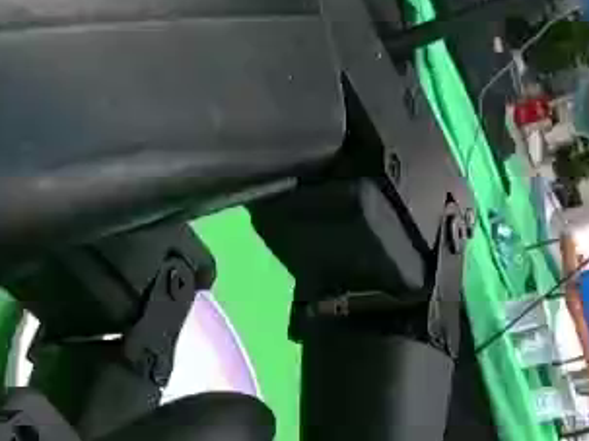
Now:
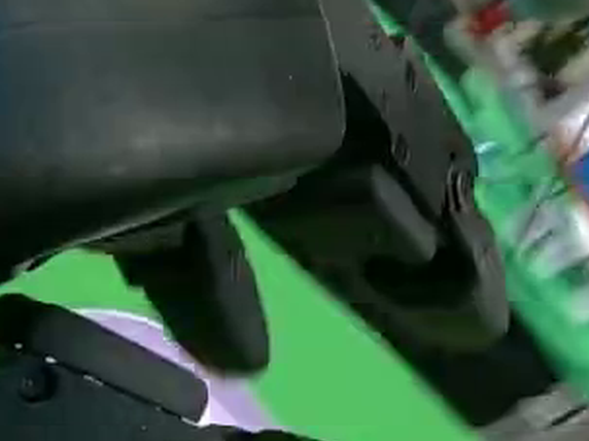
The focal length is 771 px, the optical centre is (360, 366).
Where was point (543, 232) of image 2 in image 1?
[533, 325]
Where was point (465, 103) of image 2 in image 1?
[502, 186]
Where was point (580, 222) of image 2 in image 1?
[564, 328]
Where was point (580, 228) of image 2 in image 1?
[562, 333]
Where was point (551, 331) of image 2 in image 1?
[511, 415]
